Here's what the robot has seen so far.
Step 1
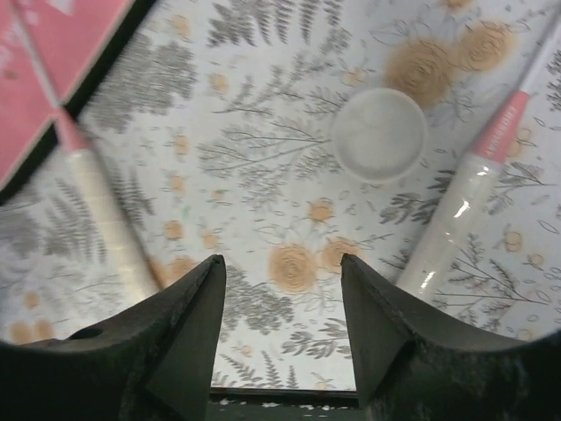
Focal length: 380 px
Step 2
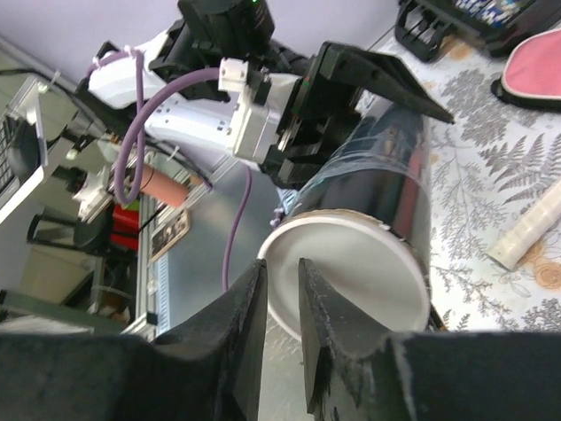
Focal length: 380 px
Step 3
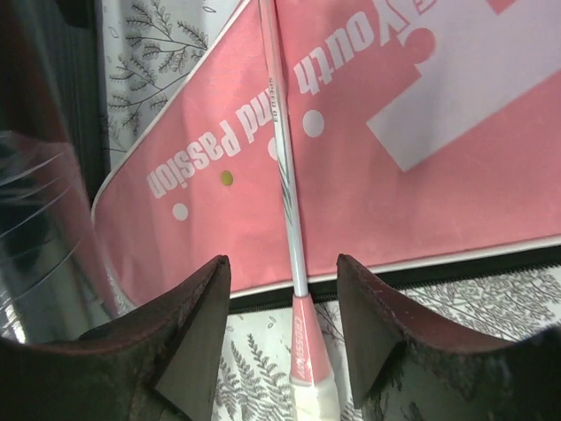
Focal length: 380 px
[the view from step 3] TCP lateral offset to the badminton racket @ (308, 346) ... Right: 1.3 centimetres.
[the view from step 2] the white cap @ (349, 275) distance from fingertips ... 2.6 centimetres.
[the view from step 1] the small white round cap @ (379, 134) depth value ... 27.4 centimetres.
